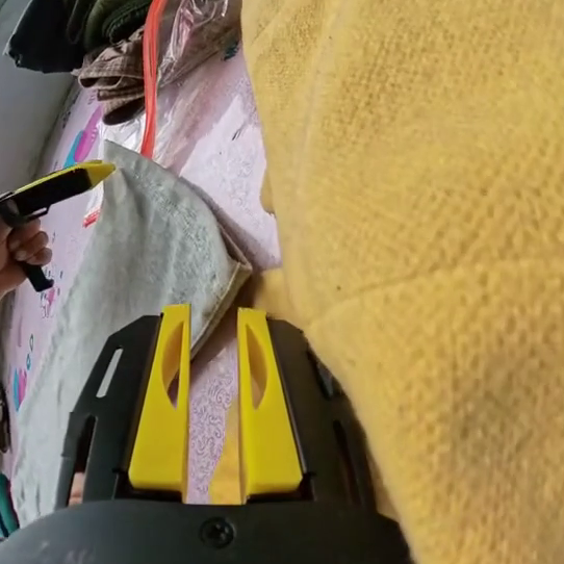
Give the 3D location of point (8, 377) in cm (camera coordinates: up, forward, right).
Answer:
(-33.9, 70.3, -97.4)

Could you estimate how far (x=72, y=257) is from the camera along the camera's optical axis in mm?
405

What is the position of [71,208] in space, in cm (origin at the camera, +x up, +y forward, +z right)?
(15.0, 44.9, -39.3)

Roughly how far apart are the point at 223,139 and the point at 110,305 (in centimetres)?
21.2

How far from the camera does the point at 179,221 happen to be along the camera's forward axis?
0.753 ft

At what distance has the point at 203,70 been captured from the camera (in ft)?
0.869

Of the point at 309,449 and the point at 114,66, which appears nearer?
the point at 309,449

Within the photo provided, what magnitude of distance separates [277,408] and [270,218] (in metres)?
0.144

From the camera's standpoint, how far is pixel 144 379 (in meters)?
0.074

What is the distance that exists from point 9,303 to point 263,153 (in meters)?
1.159

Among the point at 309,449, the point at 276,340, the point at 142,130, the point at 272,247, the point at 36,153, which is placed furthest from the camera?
the point at 36,153

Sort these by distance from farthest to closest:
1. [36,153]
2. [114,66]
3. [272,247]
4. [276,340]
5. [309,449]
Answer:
[36,153], [114,66], [272,247], [276,340], [309,449]

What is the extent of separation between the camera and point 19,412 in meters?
0.513

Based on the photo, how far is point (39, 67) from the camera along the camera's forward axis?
0.317 metres

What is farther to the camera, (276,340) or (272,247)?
(272,247)

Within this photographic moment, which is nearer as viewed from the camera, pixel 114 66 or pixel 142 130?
pixel 114 66

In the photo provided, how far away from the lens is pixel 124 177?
27.2 cm

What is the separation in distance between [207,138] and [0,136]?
1.053 metres

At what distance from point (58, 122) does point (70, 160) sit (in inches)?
17.48

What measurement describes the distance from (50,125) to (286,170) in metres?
1.193

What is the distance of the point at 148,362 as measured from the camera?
8.0 cm

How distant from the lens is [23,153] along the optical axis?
2.396 ft

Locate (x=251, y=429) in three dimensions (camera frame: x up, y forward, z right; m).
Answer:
(-0.037, 0.067, -0.007)
